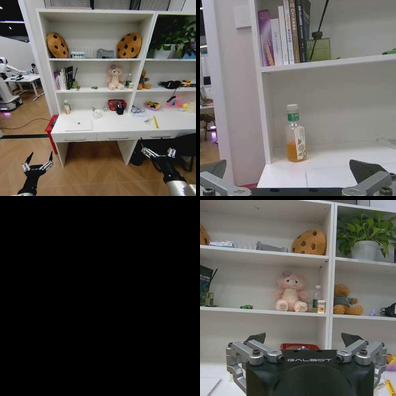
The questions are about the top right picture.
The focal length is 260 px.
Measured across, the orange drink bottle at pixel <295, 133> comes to 66 millimetres.
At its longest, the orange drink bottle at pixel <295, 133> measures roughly 206 millimetres.
